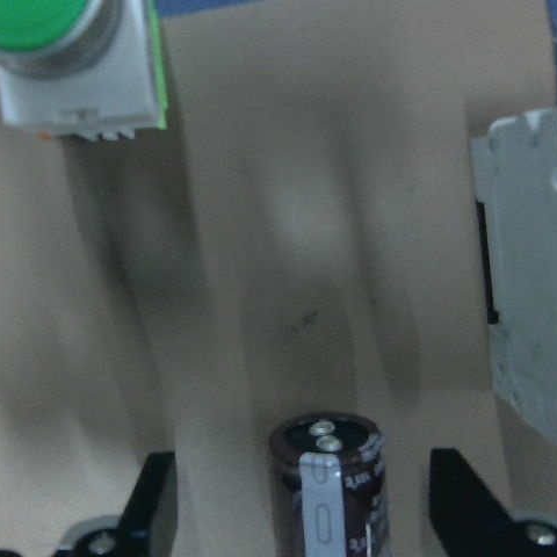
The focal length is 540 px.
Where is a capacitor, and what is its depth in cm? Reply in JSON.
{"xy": [328, 453], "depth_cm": 13.5}
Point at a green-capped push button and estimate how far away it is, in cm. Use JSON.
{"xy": [16, 26], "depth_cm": 8.1}
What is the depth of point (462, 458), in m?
0.143
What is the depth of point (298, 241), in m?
0.151
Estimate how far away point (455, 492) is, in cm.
13.1
